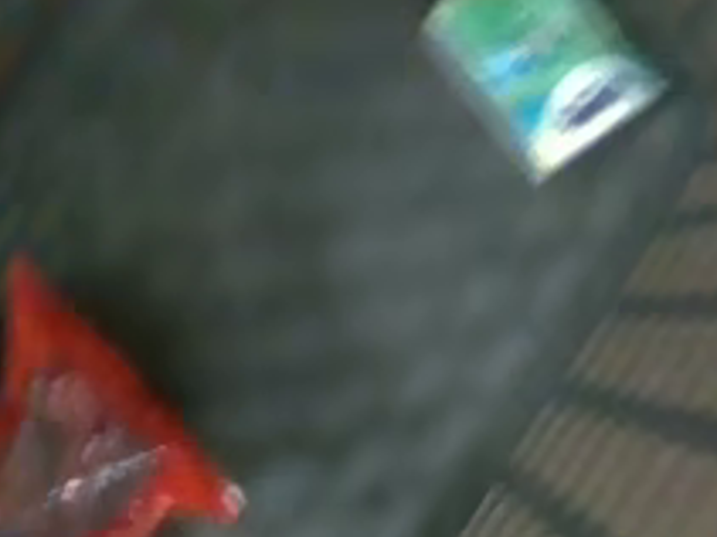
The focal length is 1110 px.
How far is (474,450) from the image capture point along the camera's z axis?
413 millimetres

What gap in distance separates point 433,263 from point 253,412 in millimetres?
87

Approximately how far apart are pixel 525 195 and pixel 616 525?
187 millimetres

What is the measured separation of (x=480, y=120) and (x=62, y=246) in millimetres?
163

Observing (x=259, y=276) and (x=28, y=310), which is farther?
(x=259, y=276)

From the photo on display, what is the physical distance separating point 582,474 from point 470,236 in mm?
136

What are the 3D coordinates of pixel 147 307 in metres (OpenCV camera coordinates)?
(-0.076, 0.015, 0.425)

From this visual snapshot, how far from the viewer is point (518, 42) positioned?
0.399 m

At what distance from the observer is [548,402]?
0.396 metres

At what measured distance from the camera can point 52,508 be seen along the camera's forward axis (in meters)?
0.370

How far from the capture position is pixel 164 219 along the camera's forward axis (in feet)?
1.403

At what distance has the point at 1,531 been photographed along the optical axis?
367mm

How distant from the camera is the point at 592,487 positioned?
287mm

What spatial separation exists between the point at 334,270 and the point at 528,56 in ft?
0.353

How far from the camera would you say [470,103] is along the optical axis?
42.4 cm

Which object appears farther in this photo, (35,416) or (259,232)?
(259,232)

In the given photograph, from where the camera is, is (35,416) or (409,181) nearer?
(35,416)

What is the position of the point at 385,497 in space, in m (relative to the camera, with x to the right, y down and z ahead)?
(0.011, 0.085, 0.413)

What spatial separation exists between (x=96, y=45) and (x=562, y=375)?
21.6cm

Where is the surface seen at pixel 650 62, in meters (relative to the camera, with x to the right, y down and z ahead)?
(0.111, -0.078, 0.407)

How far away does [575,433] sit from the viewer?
1.099ft
